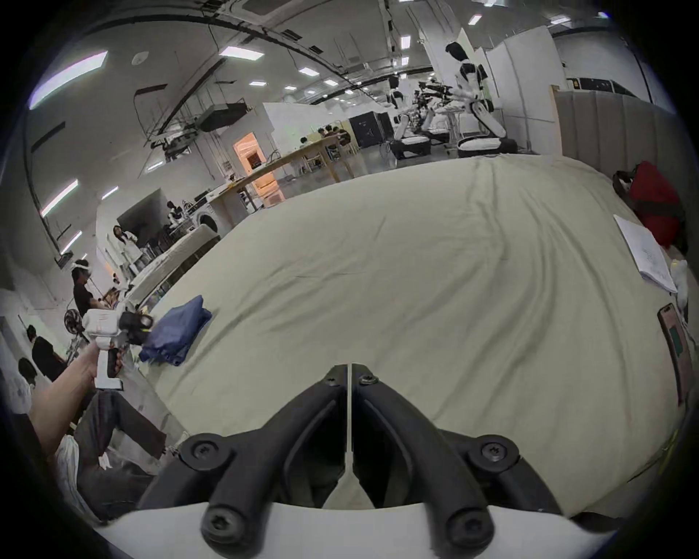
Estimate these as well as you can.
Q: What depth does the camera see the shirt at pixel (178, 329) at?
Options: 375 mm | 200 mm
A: 375 mm
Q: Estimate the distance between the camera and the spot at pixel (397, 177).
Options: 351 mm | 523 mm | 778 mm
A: 778 mm
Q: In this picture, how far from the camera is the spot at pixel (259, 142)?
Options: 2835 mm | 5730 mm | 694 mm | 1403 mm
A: 5730 mm
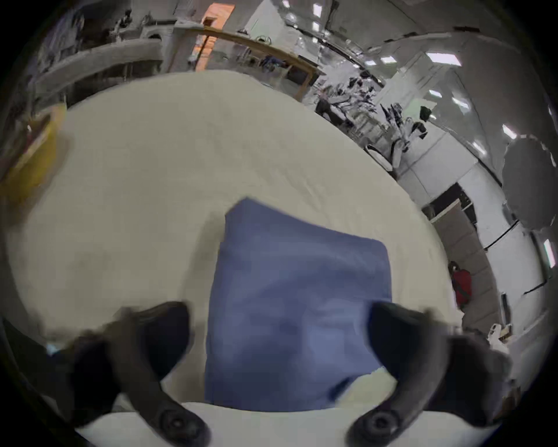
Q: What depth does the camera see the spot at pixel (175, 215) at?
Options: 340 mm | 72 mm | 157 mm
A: 157 mm
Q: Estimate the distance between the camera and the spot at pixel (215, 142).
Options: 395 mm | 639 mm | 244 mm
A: 244 mm
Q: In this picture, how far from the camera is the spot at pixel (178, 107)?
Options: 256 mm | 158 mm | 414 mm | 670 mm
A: 256 mm
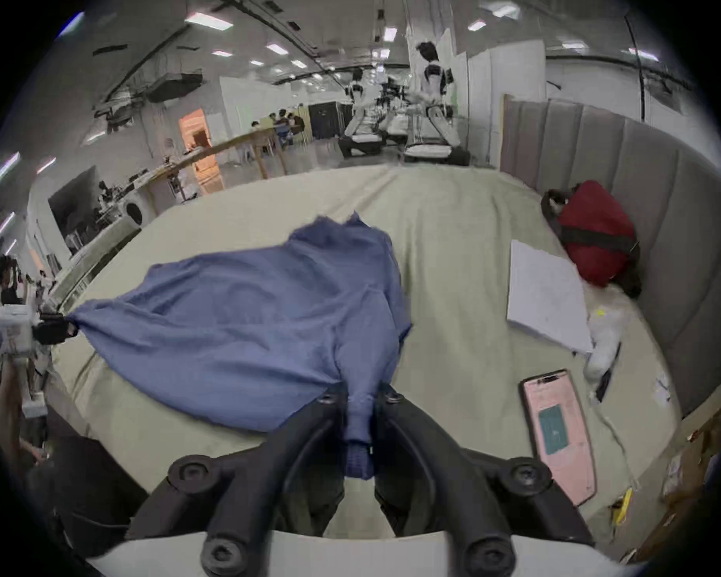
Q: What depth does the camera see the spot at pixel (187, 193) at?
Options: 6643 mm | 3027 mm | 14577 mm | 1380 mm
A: 3027 mm
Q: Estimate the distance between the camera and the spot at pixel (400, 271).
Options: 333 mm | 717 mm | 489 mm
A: 333 mm
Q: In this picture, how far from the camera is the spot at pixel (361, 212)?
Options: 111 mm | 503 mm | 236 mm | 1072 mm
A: 503 mm
